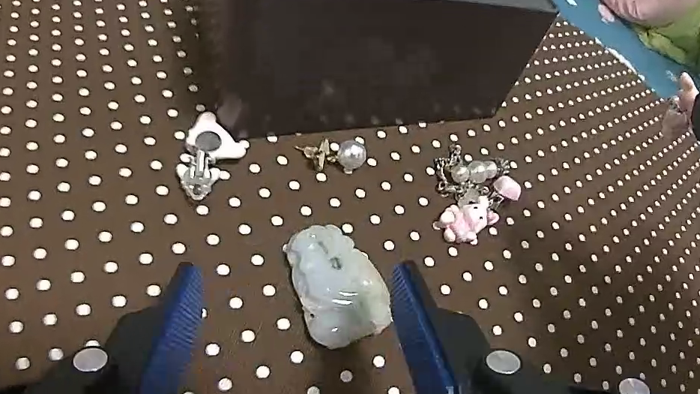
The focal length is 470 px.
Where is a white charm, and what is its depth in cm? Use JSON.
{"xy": [215, 150], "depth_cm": 17.2}
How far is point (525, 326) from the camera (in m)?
0.154
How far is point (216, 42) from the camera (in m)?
0.170
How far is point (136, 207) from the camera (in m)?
0.156
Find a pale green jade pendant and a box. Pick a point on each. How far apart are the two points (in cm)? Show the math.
Pale green jade pendant: at (338, 286), depth ≈ 13.6 cm
Box: at (359, 28), depth ≈ 15.5 cm
Gap in the image plane ≈ 8.3 cm
Depth gap = 15.5 - 13.6 = 1.9 cm
Total distance = sqrt(gap in the image plane^2 + depth gap^2) = sqrt(8.3^2 + 1.9^2) = 8.5 cm
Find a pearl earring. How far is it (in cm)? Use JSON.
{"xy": [336, 154], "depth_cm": 18.3}
